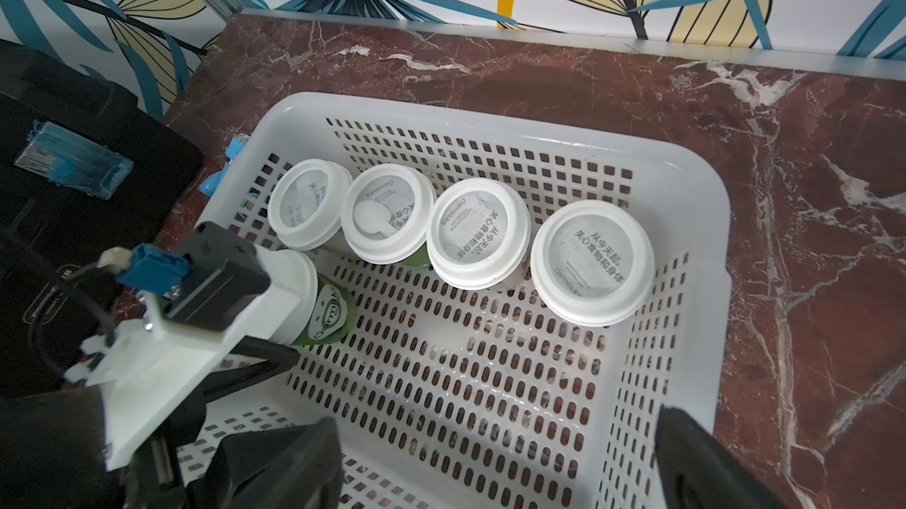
How should the gripper move sideways to get away from the yogurt cup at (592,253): to the left or to the right? -> left
Direction check: does moving the yogurt cup to the small blue fitting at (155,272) mean going left or right in the image? -> left
Destination is the small blue fitting. Moving the yogurt cup there: closer to the camera or farther from the camera? -> closer
